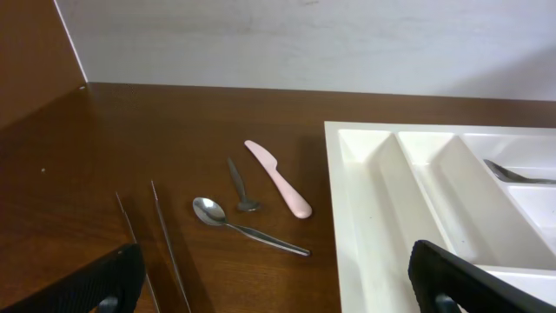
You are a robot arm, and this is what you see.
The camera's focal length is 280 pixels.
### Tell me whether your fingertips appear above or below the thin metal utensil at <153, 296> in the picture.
above

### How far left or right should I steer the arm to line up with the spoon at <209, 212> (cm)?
left 8.0

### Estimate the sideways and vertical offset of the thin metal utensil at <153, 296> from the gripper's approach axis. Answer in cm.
left 11.1, then down 14.8

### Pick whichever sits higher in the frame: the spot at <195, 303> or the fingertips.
the fingertips

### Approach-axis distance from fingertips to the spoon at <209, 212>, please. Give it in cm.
19.5

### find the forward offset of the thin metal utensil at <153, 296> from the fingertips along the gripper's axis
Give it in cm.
9.8

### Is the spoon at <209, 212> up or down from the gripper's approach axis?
down

